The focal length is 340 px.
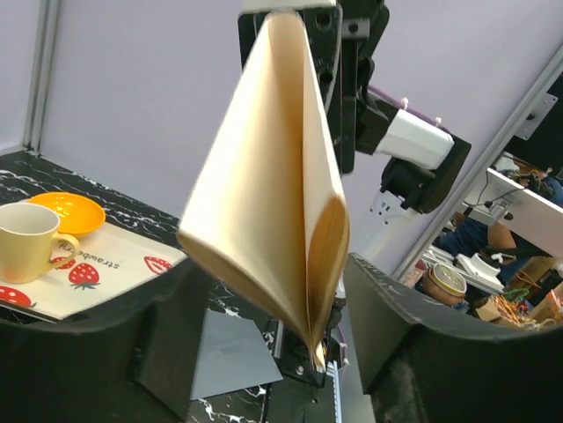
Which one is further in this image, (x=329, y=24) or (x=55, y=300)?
(x=55, y=300)

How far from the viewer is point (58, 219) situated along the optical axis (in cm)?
51.8

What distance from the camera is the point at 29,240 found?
471 mm

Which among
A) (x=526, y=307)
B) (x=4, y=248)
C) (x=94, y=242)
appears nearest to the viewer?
(x=4, y=248)

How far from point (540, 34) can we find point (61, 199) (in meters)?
1.031

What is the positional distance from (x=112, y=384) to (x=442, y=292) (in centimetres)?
106.8

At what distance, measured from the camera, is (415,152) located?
45.1 cm

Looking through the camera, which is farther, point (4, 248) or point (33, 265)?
point (33, 265)

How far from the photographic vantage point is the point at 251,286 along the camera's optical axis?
0.087 metres

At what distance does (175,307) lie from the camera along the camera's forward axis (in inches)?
3.81

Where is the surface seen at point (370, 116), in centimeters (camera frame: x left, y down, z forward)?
(-8.3, -9.2, 32.3)

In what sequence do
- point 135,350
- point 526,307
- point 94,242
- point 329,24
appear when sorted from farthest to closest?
point 526,307 → point 94,242 → point 329,24 → point 135,350

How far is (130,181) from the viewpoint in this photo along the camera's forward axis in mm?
905

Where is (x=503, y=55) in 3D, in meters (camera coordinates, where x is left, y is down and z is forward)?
(-0.481, -0.347, 0.739)

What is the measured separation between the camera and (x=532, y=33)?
71.9 centimetres

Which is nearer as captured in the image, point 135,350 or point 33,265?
point 135,350

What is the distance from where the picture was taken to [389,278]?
111 millimetres

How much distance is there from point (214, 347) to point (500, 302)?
3.368m

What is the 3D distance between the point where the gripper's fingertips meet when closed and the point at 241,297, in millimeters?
592

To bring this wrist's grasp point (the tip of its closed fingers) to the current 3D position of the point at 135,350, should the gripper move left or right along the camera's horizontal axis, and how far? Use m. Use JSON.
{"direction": "left", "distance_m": 0.029}

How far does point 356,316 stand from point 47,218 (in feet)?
1.834

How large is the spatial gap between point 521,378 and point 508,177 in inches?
43.82

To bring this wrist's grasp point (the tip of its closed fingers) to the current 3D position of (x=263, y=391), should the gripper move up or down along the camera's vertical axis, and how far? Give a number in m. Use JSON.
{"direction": "down", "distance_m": 0.263}

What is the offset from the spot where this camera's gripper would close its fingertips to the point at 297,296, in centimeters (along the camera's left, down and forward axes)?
(-0.6, 0.5, -4.9)

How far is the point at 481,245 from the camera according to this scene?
1.431 metres

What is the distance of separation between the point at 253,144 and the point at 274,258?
0.032 metres

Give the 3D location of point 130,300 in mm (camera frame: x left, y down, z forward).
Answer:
(39, 22, 88)
